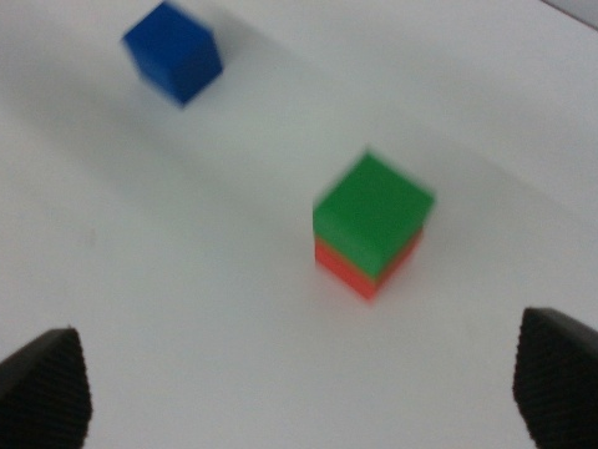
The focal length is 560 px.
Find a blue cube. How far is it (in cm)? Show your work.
Position in the image: (171, 44)
Edge pixels: (146, 77), (204, 26)
Span in pixels = sqrt((204 - 146)^2 + (77 - 26)^2) = 77 px
Real span ≈ 6.2 cm
Distance = focal length * real span / span in pixels = 560 * 6.2 / 77 = 45.1 cm
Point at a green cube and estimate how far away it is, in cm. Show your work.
Position in the image: (373, 211)
Edge pixels: (341, 252), (402, 174)
Span in pixels = sqrt((402 - 341)^2 + (252 - 174)^2) = 99 px
Real span ≈ 5.9 cm
Distance = focal length * real span / span in pixels = 560 * 5.9 / 99 = 33.4 cm
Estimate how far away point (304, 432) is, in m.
0.361
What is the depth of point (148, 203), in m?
0.429
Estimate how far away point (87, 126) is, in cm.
45.8
